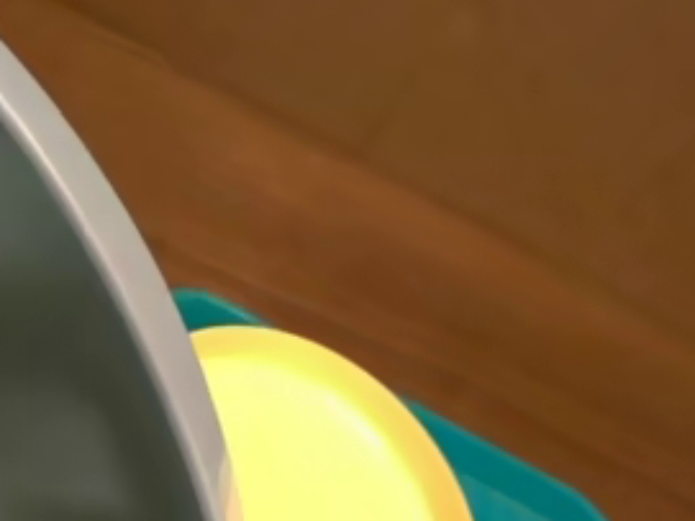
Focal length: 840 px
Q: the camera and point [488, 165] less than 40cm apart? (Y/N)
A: N
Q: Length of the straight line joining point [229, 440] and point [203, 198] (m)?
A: 0.157m
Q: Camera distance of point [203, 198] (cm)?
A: 47.2cm
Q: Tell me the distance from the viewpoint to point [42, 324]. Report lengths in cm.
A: 9.7cm
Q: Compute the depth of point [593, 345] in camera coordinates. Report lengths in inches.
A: 23.5in
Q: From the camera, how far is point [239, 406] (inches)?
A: 15.0in
